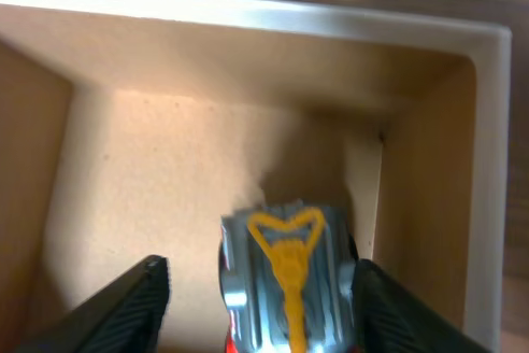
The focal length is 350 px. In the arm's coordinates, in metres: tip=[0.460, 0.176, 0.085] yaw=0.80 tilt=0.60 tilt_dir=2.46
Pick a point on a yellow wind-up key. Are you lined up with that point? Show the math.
Yellow wind-up key: at (288, 252)
Where the gripper would land, going straight down: (262, 272)
Error right in the image ≈ 0.009 m
Error up in the image ≈ 0.008 m
Image right, in the arm's axes = (cos(yaw), sin(yaw)) = (cos(0.80), sin(0.80)) = (0.697, 0.717)
Image up, in the arm's axes = (-sin(yaw), cos(yaw)) = (-0.717, 0.697)
Move = error right × image right + error up × image up = 0.009 × (0.697, 0.717) + 0.008 × (-0.717, 0.697) = (0.001, 0.012) m
New position = tip + move = (0.460, 0.176) + (0.001, 0.012) = (0.461, 0.188) m
Distance to move = √(0.001² + 0.012²) = 0.012 m
Lined up (within 0.02 m)? 0.012 < 0.02, so yes
